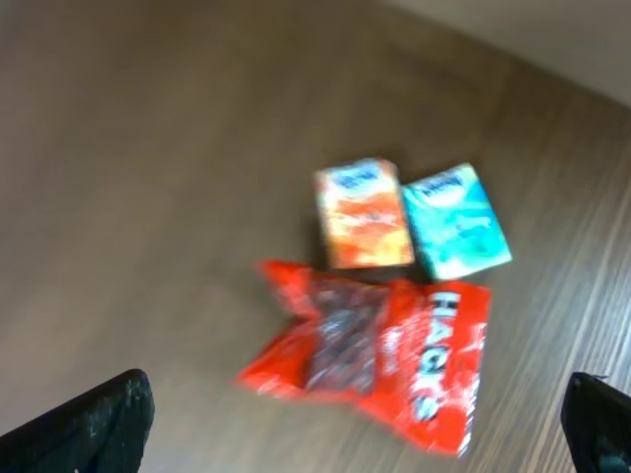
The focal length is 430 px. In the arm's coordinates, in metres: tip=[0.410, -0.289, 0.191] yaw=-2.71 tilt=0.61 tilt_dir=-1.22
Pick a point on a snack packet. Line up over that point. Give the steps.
Snack packet: pixel (380, 347)
Where the gripper would land: (342, 344)
Gap right in the image ≈ 0.023 m
Gap up in the image ≈ -0.003 m
Image right, in the arm's axes = (cos(yaw), sin(yaw)) = (cos(-2.71), sin(-2.71)) = (-0.908, -0.418)
Image up, in the arm's axes = (-sin(yaw), cos(yaw)) = (0.418, -0.908)
Move = gap right * image right + gap up * image up = 0.023 * (-0.908, -0.418) + (-0.003) * (0.418, -0.908) = (-0.022, -0.007) m
Target = tip + move = (0.410, -0.289) + (-0.022, -0.007) = (0.388, -0.296) m
Distance to move = sqrt((-0.022)^2 + (-0.007)^2) = 0.023 m
Lined up before the move (within 0.02 m)? 0.023 >= 0.02, so no
